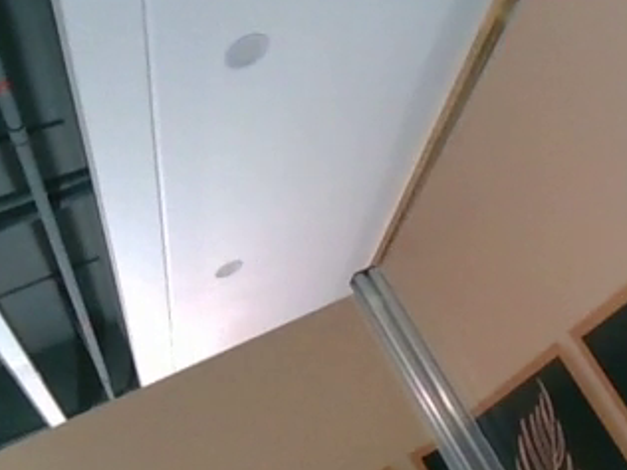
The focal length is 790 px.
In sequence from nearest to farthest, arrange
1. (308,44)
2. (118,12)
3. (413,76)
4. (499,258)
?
1. (499,258)
2. (118,12)
3. (308,44)
4. (413,76)

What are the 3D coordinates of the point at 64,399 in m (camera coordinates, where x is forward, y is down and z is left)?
(5.097, 1.074, 1.615)

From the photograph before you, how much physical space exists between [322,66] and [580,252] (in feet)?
6.90

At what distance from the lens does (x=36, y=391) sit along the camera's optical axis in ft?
11.61

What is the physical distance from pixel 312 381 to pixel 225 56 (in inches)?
63.30

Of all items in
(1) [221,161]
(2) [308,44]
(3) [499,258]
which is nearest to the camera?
(3) [499,258]

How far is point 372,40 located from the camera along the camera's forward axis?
2.64 meters

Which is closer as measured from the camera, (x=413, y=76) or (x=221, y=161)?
(x=221, y=161)

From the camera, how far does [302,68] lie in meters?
2.57

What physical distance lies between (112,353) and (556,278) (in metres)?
4.42

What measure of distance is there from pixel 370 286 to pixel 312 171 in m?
2.31

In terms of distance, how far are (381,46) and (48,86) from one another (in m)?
1.43

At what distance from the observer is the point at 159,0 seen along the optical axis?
78.77 inches

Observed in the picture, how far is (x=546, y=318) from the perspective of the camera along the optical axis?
0.66 metres

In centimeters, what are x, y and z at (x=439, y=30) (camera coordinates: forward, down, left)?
(281.4, -71.9, -44.9)

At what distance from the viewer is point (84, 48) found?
201.0 cm

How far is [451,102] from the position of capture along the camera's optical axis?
10.734 ft

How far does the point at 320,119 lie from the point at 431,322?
2104 mm

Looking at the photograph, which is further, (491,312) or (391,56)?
(391,56)

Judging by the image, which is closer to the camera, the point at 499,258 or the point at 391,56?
the point at 499,258

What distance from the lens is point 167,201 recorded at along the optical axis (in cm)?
282.4

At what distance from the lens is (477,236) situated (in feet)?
2.34

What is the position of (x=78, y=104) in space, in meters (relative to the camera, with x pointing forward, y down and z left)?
(2.167, -0.348, 0.629)
